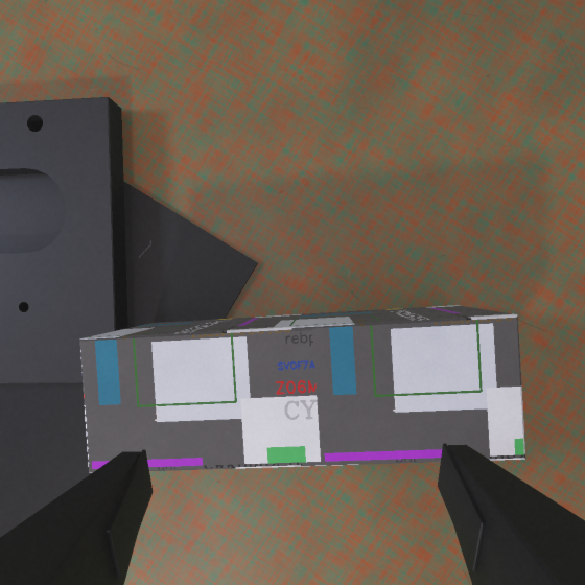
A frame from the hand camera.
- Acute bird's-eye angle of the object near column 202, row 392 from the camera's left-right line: 4 deg
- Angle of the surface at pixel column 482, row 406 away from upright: 90 deg
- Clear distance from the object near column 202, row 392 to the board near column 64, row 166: 0.6 inches
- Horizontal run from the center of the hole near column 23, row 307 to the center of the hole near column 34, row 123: 3.8 inches
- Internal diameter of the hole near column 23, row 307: 0.2 inches
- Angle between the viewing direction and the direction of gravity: 4 deg
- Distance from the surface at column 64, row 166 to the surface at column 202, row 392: 5.8 inches
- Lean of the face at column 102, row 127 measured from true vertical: 89 deg
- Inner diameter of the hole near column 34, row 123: 0.3 inches
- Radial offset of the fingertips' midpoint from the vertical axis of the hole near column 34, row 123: 7.6 inches
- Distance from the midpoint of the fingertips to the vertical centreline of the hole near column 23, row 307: 6.0 inches
